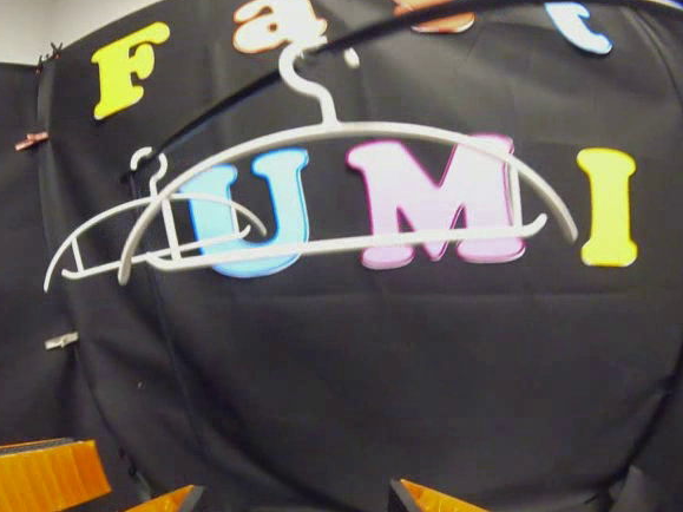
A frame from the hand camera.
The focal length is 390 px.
> Estimate the distance between the camera and the spot at pixel (x=168, y=294). (in mm) Roughly is fine. Return JSON.
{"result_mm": 892}
> Guess how far the spot at pixel (x=552, y=465) is from the lens. (in mm) Roughly is fine. Return JSON.
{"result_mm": 760}
> What's the range from the camera to the spot at pixel (x=116, y=148) (mm)? Roughly is fine. Return JSON.
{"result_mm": 835}
> How far away does the spot at pixel (x=291, y=454) sit from the point where this was shot (mm)? Roughly is fine. Return JSON.
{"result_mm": 911}
> Let me know the depth of the spot at pixel (x=34, y=299). (in mm) Roughly is fine. Return JSON.
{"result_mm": 795}
> Could you estimate how far the spot at pixel (x=370, y=321) is from the camera (mm)? Roughly is fine. Return JSON.
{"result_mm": 809}
> What is the distance between the camera and the spot at pixel (x=307, y=205) (mm)? Roughly is fine. Return JSON.
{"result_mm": 787}
